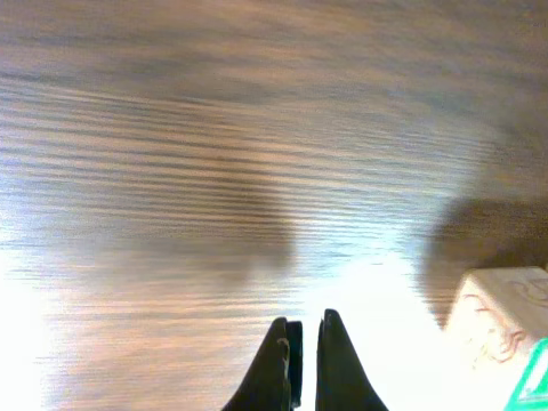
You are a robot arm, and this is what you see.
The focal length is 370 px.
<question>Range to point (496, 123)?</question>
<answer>Estimated at 9.6 cm.</answer>
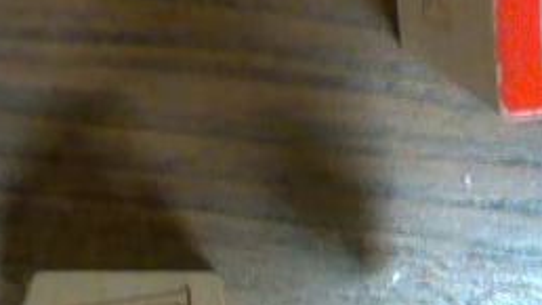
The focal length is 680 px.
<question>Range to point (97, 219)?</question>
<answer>Estimated at 10.3 cm.</answer>
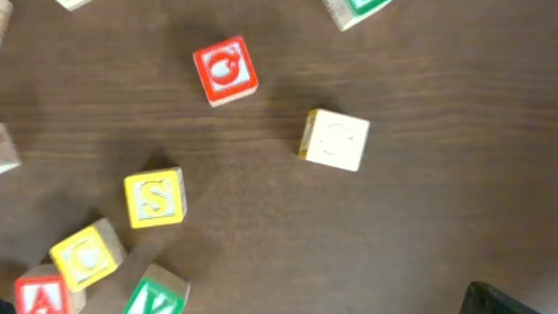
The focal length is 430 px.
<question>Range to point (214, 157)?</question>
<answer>Estimated at 27.4 cm.</answer>
